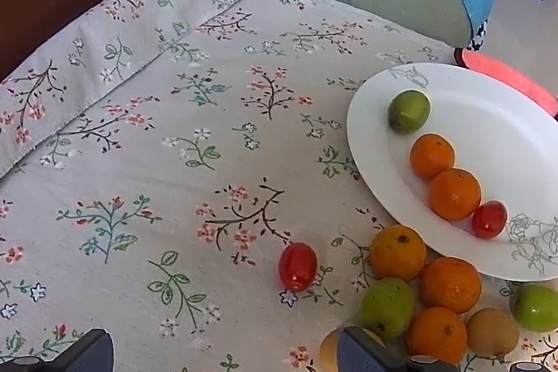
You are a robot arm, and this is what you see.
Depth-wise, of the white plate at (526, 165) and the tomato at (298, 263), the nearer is the tomato.
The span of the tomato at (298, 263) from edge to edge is 2.0 centimeters.
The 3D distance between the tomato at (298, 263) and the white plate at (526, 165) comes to 21.6 centimeters.
